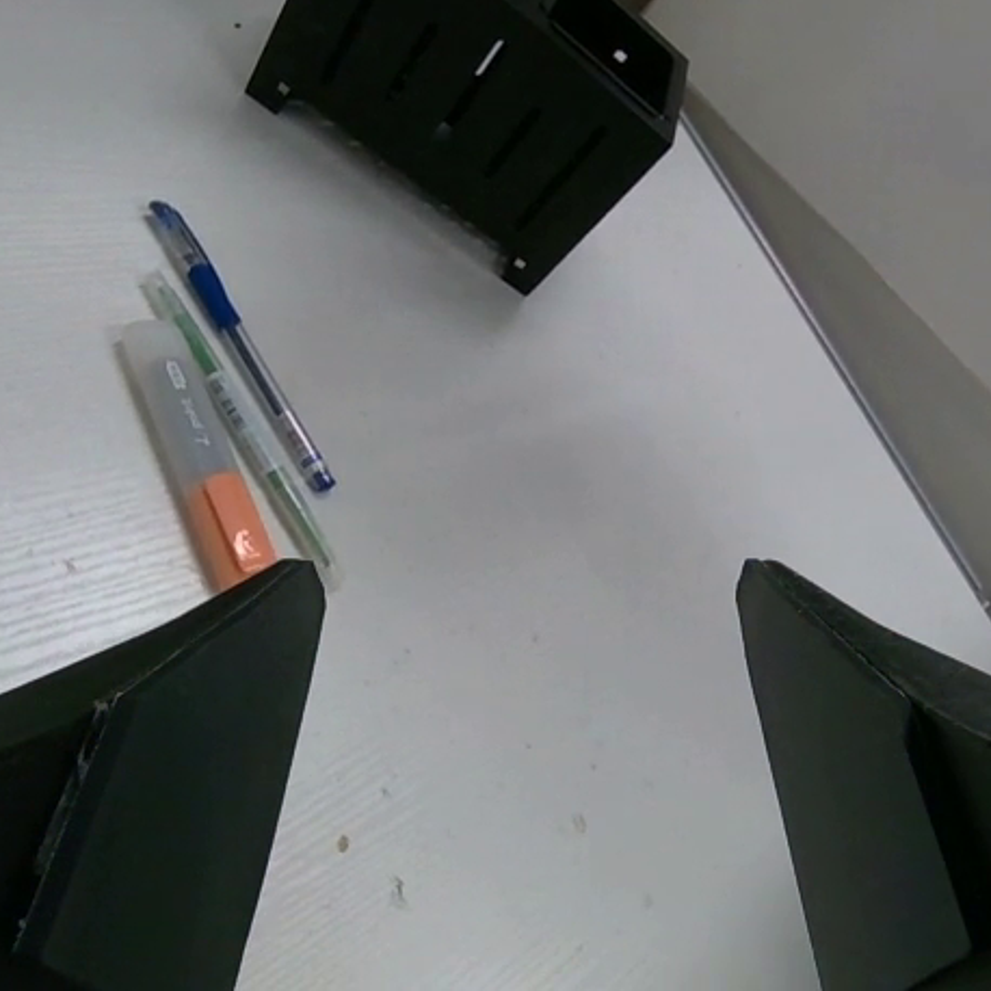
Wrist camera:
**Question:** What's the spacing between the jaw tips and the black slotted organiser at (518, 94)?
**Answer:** 336 mm

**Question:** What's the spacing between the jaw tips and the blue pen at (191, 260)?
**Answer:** 290 mm

